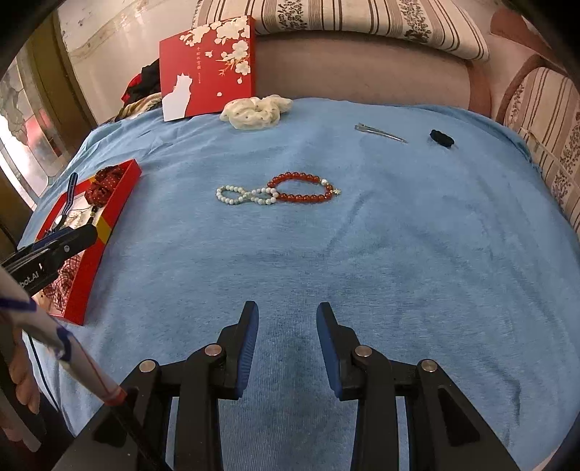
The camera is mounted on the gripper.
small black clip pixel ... 442,137
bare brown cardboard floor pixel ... Not in frame
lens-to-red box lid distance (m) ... 0.33
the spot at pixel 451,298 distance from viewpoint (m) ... 0.15
